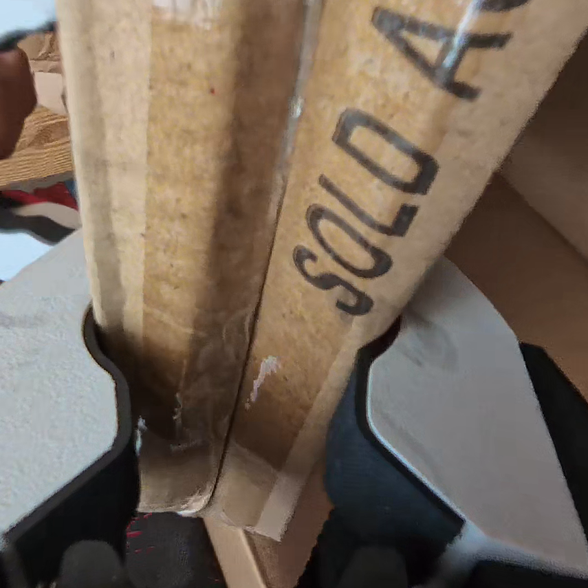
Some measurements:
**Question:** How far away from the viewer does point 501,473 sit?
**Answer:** 7.5 cm

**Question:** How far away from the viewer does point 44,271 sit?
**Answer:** 9.9 cm

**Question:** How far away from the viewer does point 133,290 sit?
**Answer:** 8.1 cm

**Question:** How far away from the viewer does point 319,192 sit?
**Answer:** 6.8 cm

